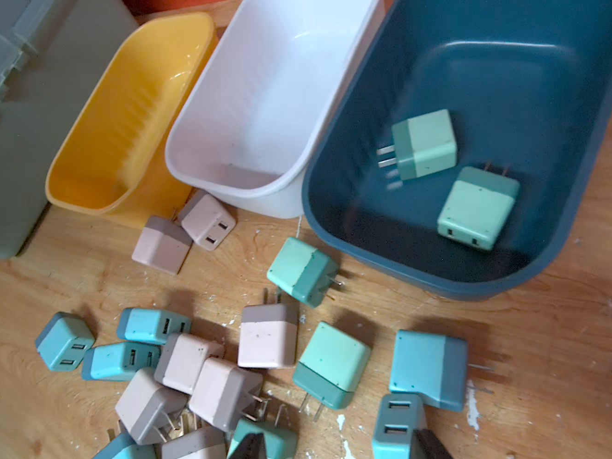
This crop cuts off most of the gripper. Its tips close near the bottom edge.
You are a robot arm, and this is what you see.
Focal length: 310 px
For alignment with the light blue plug at (x=64, y=341), the direction of travel is left.
The lateral offset of the white bin at (x=252, y=120) from the gripper fingertips is 10.2 cm to the left.
The hand-frame displacement from the fingertips to the mint green plug at (x=471, y=220) is 9.0 cm to the right, 2.1 cm up and 14.3 cm forward.
To be level with the light blue plug at (x=64, y=341), the gripper must still advance 18.9 cm.
In the gripper's forward direction, the gap from the tips to the white bin at (x=252, y=120) measures 33.6 cm.
For pointing at the white bin at (x=252, y=120), the required shift in the wrist image is up.
